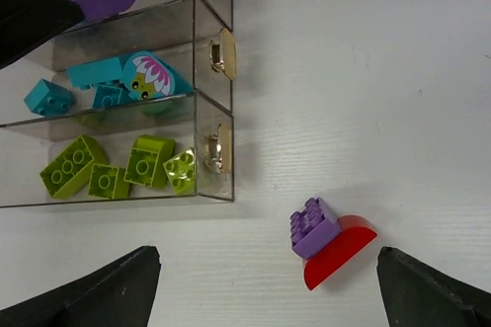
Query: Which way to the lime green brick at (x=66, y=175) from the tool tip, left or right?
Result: left
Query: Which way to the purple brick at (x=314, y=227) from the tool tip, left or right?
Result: right
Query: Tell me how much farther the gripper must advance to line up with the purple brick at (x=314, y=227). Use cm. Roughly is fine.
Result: 7 centimetres
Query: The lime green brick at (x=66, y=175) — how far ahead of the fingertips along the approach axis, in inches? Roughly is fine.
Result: 7 inches
